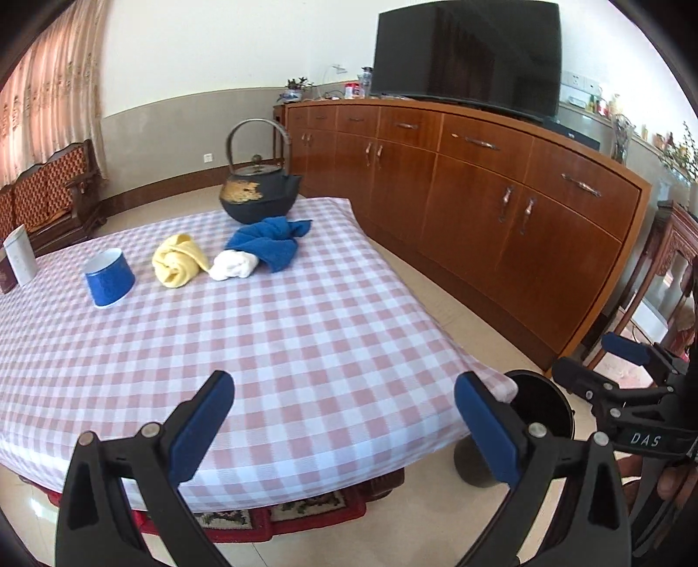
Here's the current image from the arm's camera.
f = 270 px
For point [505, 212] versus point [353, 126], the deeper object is point [353, 126].
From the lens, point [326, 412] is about 192 millimeters away.
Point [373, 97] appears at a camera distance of 1359 millimeters.
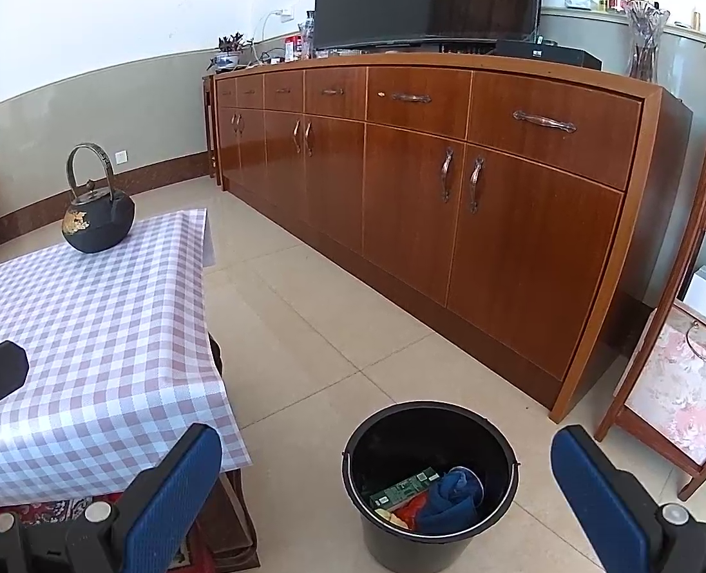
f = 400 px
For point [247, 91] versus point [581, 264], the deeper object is point [247, 91].
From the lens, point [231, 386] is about 961 millimeters away.
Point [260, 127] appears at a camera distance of 1722 millimeters.
